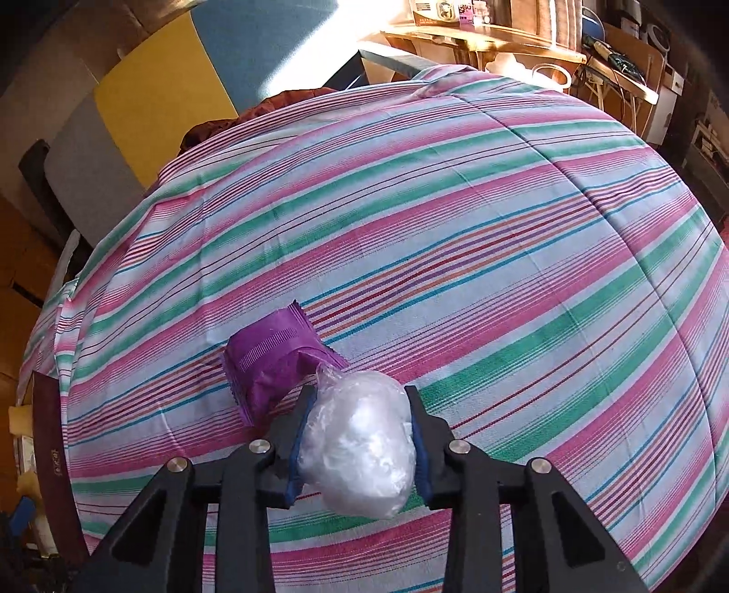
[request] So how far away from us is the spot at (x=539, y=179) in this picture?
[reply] 175 mm
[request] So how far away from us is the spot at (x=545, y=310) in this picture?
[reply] 137 mm
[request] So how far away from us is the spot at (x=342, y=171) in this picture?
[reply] 223 mm
